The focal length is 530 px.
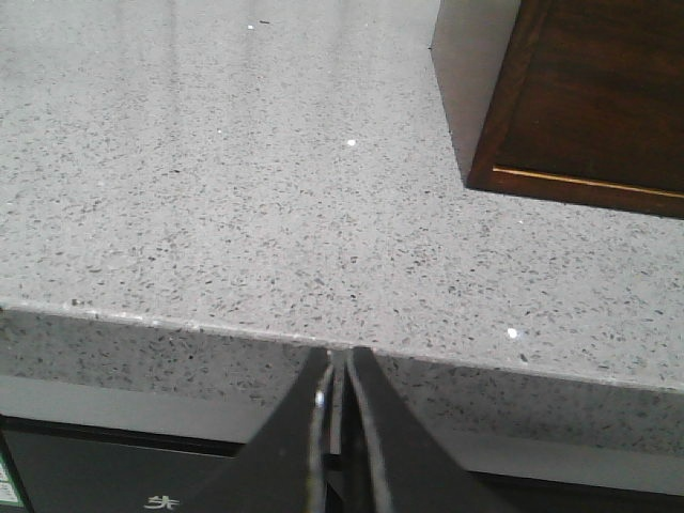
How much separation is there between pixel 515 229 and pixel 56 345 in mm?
207

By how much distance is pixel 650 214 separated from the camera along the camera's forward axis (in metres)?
0.28

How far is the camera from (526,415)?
20.0 centimetres

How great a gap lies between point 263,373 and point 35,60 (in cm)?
30.9

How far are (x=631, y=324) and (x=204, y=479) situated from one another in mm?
216

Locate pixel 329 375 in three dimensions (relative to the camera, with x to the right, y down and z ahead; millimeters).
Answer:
(-2, 27, 100)

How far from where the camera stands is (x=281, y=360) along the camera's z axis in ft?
0.64

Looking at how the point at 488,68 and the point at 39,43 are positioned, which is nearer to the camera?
the point at 488,68

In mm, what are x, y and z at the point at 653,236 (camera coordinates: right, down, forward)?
(157, 1, 268)

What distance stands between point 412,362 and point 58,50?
36.0cm

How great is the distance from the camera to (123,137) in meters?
0.30

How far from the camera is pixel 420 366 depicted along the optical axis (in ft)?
0.62

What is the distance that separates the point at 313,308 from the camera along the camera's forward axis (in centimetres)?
20.4

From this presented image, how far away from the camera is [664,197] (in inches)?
10.97

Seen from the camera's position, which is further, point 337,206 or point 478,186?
point 478,186

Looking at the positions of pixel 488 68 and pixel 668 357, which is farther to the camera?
pixel 488 68

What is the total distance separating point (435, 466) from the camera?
2.79 inches
